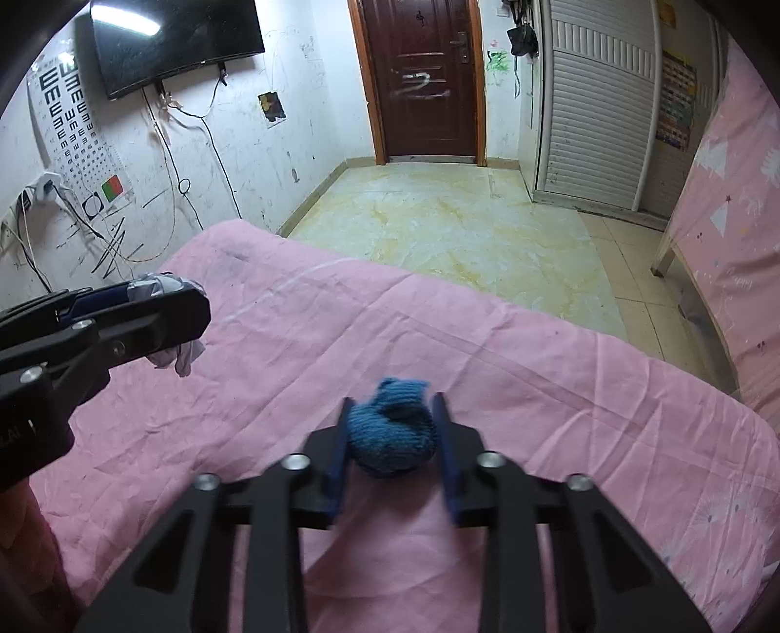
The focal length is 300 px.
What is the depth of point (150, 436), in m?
0.128
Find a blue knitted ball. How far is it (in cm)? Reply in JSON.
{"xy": [391, 429], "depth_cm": 9.8}
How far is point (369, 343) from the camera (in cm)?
15.1
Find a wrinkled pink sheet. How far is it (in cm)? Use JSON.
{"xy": [307, 328], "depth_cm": 16.3}
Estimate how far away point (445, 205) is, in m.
1.681
